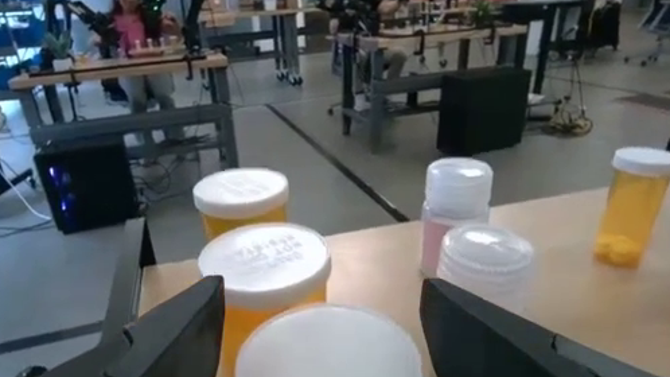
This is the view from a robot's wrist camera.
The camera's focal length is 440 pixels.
Q1. Suppose this picture is shown in an ordinary, unmirrored preview. Does the bottle at (458,191) appear on the right or left side of the white ribbed cap at (643,160)?
[A] left
[B] right
A1. [A] left

Q2. After trading the spots of the bottle at (458,191) and the white ribbed cap at (643,160), which way would the white ribbed cap at (643,160) have moved in the picture, left or right?
[A] right
[B] left
A2. [B] left

